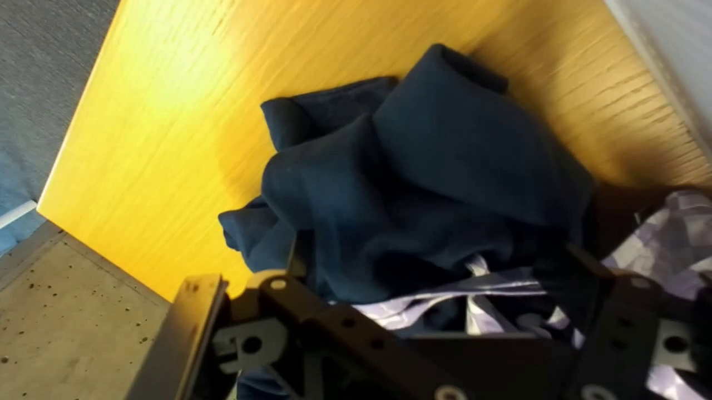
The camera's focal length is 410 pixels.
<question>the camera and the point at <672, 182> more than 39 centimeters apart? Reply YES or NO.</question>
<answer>NO.</answer>
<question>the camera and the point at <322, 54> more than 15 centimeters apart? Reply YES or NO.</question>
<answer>YES.</answer>
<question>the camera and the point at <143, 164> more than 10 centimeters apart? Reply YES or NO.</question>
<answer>YES.</answer>
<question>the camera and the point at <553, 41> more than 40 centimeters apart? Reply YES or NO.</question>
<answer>NO.</answer>
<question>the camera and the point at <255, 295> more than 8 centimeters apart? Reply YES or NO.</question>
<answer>YES.</answer>
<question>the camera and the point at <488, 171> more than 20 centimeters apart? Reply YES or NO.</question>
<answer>NO.</answer>
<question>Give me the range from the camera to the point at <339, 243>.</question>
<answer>Estimated at 15.3 centimeters.</answer>
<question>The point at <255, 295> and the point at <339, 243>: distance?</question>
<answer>Roughly 4.6 centimeters in a straight line.</answer>
